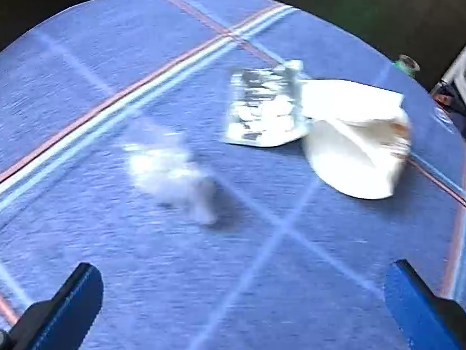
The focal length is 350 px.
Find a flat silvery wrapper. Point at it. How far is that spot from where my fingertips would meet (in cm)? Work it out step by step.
Where the fingertips would meet: pixel (245, 256), depth ≈ 13.1 cm
Flat silvery wrapper: pixel (264, 109), depth ≈ 29.3 cm
Forward = object depth − fingertip depth = 29.3 − 13.1 = 16.2 cm
Right of the fingertips ≈ 1.6 cm
Down from the fingertips ≈ -8.2 cm
Total distance = √(forward² + right² + down²) = √(16.2² + 1.6² + (-8.2)²) = 18.2 cm
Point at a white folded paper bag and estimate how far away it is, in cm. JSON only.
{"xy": [358, 140], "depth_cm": 25.0}
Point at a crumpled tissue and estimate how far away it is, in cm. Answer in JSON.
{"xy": [171, 174], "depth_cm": 20.6}
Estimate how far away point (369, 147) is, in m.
0.251
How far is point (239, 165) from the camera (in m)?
0.268
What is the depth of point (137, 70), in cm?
29.4
